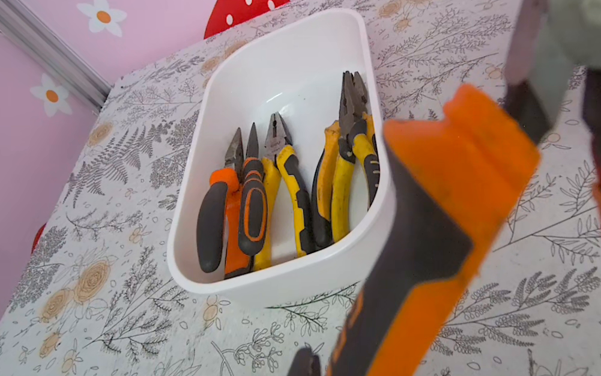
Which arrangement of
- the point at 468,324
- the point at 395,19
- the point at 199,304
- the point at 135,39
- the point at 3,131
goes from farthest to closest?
the point at 135,39, the point at 3,131, the point at 395,19, the point at 199,304, the point at 468,324

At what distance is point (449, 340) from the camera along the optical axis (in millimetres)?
234

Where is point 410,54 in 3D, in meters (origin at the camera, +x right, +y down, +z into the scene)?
(0.108, -0.121, 0.368)

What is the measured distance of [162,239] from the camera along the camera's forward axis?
416 millimetres

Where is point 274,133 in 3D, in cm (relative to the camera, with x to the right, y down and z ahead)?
(-2.2, -5.1, 38.9)

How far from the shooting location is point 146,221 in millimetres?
444

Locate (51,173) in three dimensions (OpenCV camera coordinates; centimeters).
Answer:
(-33.1, -2.5, 61.4)

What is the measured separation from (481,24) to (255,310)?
299 mm

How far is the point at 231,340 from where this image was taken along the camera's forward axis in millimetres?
315

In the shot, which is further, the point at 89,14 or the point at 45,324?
the point at 89,14

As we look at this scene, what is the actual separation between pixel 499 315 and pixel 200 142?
0.855ft

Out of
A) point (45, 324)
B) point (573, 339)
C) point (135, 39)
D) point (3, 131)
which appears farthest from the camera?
point (135, 39)

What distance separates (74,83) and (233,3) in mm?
263

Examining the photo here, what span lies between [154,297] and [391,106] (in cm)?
25.4

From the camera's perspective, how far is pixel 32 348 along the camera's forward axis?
16.90 inches

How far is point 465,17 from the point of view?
35.5 centimetres

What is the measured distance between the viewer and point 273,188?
35.7 centimetres

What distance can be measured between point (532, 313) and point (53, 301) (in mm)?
434

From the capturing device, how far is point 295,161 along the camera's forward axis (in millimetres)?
356

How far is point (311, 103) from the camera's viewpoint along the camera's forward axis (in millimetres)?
400

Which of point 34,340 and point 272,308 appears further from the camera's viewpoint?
point 34,340

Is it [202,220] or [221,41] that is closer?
[202,220]

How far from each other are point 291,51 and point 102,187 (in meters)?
0.286
